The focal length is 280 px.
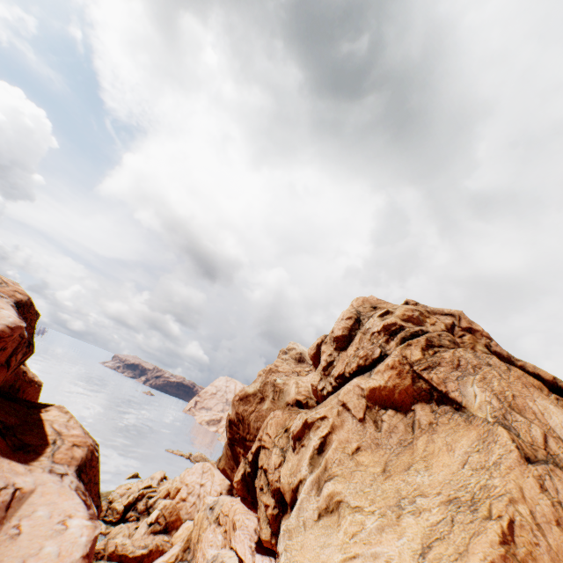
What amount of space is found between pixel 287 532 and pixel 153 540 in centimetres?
3311

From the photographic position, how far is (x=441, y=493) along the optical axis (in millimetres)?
14438

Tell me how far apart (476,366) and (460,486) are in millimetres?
9815

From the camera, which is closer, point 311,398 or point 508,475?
point 508,475

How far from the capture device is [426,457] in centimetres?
1658

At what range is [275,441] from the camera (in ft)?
71.5

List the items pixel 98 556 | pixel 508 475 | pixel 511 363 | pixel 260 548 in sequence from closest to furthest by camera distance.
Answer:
pixel 508 475
pixel 260 548
pixel 511 363
pixel 98 556

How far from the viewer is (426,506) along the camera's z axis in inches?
554

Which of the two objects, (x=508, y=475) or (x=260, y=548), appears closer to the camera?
(x=508, y=475)

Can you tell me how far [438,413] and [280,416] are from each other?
12354mm

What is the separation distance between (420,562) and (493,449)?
7.64 m

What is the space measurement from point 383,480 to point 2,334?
26.7 m

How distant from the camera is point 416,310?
1027 inches

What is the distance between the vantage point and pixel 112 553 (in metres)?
32.2

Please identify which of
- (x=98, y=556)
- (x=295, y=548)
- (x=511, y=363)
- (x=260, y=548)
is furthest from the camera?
(x=98, y=556)

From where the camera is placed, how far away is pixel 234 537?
79.2 ft

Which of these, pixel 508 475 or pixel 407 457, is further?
pixel 407 457

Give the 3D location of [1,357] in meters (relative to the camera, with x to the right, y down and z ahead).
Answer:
(-21.82, 5.93, 21.92)

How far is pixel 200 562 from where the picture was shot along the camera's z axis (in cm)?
2798

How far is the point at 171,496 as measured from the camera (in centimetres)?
4384

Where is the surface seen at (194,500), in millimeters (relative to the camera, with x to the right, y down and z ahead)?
(-13197, 33295, 42875)

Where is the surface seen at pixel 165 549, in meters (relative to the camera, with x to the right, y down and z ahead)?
(-14.36, 33.25, 34.94)

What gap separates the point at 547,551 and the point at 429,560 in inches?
211
